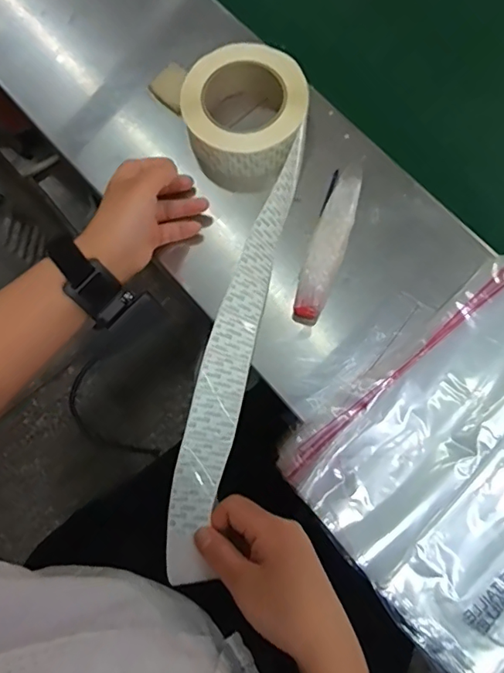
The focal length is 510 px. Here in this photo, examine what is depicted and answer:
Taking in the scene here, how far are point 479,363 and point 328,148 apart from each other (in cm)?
25.3

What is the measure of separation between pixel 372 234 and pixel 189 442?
25.9 cm

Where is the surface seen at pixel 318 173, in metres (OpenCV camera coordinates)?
(0.066, -0.162, 0.506)

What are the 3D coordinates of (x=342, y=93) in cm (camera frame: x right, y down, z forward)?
(15.2, -41.0, 85.8)

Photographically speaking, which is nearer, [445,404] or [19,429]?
[445,404]

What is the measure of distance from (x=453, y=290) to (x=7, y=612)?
409 mm

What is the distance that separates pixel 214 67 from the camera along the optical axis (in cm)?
49.2

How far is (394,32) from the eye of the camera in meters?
0.80

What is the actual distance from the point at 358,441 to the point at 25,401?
95.3 centimetres

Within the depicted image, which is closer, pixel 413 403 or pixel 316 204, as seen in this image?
pixel 413 403

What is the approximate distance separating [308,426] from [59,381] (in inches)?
34.88

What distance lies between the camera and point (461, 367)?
1.451 feet

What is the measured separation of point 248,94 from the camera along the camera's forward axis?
533mm

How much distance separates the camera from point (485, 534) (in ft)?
1.32

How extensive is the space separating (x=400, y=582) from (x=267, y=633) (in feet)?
0.44

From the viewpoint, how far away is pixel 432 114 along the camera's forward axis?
0.81 meters

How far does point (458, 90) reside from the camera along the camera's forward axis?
30.79 inches

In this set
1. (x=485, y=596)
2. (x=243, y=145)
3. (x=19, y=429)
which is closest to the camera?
(x=485, y=596)

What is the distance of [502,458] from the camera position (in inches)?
16.35

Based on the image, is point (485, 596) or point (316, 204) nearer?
point (485, 596)

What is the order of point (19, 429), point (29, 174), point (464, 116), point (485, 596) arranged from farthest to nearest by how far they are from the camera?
point (29, 174), point (19, 429), point (464, 116), point (485, 596)

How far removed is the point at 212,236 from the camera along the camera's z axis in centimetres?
50.3

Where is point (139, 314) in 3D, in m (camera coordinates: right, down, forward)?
(-0.260, -0.051, 1.175)
